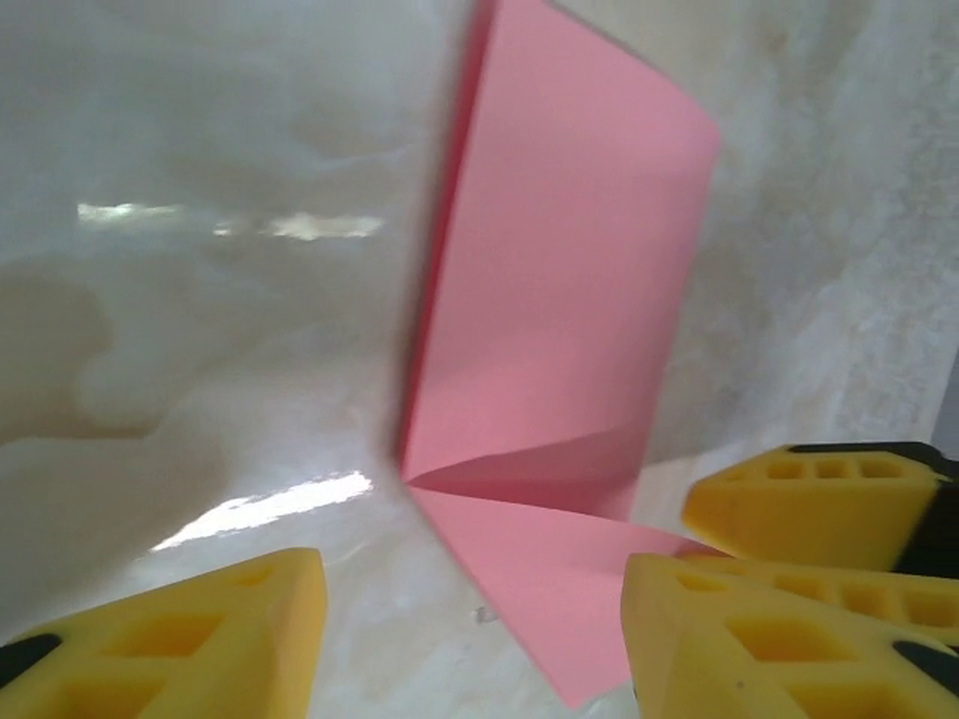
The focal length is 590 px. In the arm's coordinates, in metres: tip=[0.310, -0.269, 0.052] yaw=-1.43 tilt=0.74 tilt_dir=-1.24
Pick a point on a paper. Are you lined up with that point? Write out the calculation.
Paper: pixel (585, 156)
Going straight down, the gripper lands at: (348, 486)
Gap right in the picture ~ 0.067 m
Gap up in the picture ~ 0.064 m
Picture right, in the arm's axes = (cos(yaw), sin(yaw)) = (cos(-1.43), sin(-1.43)) = (0.140, -0.990)
Picture up, in the arm's axes = (-sin(yaw), cos(yaw)) = (0.990, 0.140)
Move = gap right * picture right + gap up * picture up = 0.067 * (0.140, -0.990) + 0.064 * (0.990, 0.140) = (0.073, -0.057) m
New position = tip + move = (0.310, -0.269) + (0.073, -0.057) = (0.383, -0.326) m
Length of the move = sqrt(0.073**2 + (-0.057)**2) = 0.093 m
Lined up (within 0.02 m)? 0.093 >= 0.02, so no
